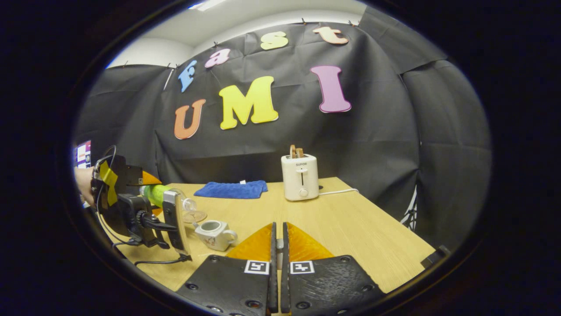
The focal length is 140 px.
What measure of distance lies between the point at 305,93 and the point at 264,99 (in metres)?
0.221

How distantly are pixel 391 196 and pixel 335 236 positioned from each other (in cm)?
57.9

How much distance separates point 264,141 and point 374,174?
606mm

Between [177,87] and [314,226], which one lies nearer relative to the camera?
[314,226]

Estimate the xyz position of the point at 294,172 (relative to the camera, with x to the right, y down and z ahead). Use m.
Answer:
(0.055, 0.003, 0.479)

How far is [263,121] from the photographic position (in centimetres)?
71.6

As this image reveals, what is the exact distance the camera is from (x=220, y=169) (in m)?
0.833

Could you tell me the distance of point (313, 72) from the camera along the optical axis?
55.0 cm

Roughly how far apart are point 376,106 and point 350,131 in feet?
0.708

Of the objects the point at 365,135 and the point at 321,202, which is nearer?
the point at 321,202

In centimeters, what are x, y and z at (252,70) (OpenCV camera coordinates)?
(-16.3, -72.3, 68.1)

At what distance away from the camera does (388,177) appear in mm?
574

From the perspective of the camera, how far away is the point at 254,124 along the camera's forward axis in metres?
0.735

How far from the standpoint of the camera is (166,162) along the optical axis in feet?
3.117

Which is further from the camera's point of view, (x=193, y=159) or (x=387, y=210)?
(x=193, y=159)

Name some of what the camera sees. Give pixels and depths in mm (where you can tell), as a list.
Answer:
- folded blue cloth [232,190]: 651 mm
- white toaster [300,177]: 479 mm
- wooden table [350,228]: 278 mm
- white teapot [212,232]: 227 mm
- bottle [159,191]

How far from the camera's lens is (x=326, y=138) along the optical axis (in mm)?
658

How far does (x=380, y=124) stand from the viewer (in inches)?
21.27
